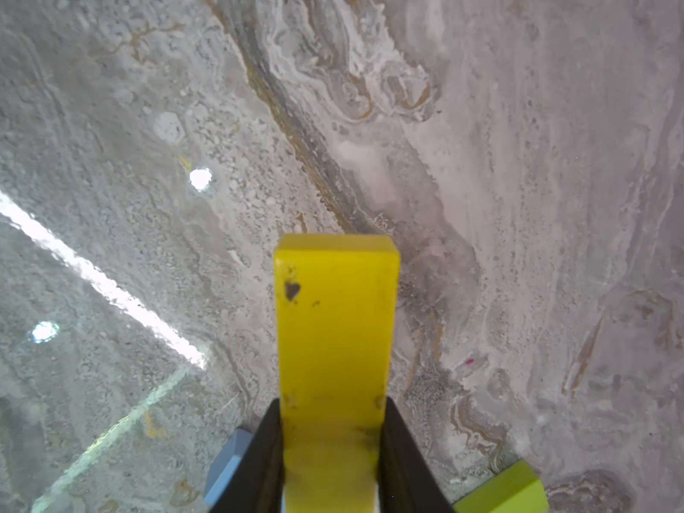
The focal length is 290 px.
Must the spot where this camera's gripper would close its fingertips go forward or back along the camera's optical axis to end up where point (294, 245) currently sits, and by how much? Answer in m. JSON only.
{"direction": "back", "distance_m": 0.030}

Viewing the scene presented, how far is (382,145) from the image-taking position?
128 millimetres

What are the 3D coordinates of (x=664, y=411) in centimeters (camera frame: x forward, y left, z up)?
(23.5, -24.6, -11.1)

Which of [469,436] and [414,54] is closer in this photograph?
[414,54]

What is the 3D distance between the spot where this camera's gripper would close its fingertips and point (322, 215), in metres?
0.07

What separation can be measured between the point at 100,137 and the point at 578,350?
27.5cm

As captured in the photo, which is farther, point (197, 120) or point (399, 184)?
point (399, 184)

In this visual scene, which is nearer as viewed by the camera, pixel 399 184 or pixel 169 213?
pixel 169 213

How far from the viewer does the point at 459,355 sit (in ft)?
0.56

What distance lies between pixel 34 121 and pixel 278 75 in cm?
8.7

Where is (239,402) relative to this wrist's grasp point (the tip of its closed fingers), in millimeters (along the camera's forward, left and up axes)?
(45, 47, -18)

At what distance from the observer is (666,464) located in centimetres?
25.6

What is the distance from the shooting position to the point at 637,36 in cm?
14.6

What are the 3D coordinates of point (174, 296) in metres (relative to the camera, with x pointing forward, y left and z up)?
(0.121, 0.072, -0.016)

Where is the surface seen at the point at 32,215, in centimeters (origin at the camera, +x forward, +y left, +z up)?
(10.1, 11.5, 1.4)

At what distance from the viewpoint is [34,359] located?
11.3 centimetres

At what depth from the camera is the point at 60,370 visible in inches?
4.59

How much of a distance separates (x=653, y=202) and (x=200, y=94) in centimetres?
24.7

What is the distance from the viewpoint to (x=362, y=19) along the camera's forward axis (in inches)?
4.44

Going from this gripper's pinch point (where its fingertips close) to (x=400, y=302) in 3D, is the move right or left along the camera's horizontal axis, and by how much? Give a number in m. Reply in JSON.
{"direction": "right", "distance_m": 0.034}

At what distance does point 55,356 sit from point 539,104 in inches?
9.47

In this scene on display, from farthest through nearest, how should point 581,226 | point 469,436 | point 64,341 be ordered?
1. point 469,436
2. point 581,226
3. point 64,341

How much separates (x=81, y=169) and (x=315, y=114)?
0.09 meters

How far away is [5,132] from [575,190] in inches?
9.85

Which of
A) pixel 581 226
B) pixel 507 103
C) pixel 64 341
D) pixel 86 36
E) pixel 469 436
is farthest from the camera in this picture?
pixel 469 436

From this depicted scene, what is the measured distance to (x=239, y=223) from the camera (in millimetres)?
120

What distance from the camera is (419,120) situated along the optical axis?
0.13 meters
